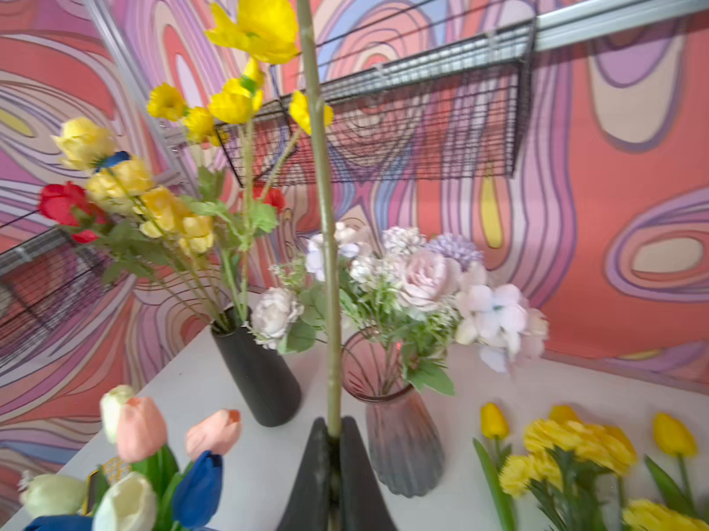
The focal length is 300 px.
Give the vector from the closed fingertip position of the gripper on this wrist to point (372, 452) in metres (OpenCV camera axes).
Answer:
(0.029, 0.184, 0.309)

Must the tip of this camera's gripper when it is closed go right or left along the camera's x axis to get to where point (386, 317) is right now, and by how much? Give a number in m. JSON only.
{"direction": "right", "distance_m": 0.039}

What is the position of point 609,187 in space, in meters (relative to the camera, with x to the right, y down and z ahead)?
(0.323, -0.093, 0.406)

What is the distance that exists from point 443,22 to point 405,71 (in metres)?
0.070

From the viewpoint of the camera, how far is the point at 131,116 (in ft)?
2.249

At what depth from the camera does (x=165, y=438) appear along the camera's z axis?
0.236 metres

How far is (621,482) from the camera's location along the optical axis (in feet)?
1.238

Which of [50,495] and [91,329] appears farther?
[91,329]

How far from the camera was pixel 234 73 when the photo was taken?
0.569 metres

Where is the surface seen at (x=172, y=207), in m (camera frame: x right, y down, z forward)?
(-0.252, -0.075, 0.392)

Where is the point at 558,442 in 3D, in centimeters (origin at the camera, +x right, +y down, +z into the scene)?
(23.2, 19.0, 36.2)

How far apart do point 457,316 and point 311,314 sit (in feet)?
0.538

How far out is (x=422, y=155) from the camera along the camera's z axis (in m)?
0.495

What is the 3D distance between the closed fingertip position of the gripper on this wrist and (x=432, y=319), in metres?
0.188

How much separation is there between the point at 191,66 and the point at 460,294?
0.698 meters

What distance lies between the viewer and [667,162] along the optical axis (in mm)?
367

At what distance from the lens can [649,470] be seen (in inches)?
15.27

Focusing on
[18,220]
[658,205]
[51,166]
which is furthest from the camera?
[51,166]

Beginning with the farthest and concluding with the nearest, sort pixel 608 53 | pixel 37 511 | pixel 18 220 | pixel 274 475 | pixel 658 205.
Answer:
1. pixel 18 220
2. pixel 274 475
3. pixel 658 205
4. pixel 608 53
5. pixel 37 511

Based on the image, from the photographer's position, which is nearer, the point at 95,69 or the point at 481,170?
the point at 481,170

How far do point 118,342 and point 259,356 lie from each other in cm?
48.5

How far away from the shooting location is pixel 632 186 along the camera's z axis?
394 mm

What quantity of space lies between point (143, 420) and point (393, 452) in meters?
0.285

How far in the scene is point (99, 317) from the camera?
658 millimetres

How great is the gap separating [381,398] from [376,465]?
0.166 meters

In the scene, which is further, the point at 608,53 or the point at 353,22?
the point at 353,22

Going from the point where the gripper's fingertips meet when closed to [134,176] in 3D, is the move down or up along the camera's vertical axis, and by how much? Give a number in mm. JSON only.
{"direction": "up", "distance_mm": 146}
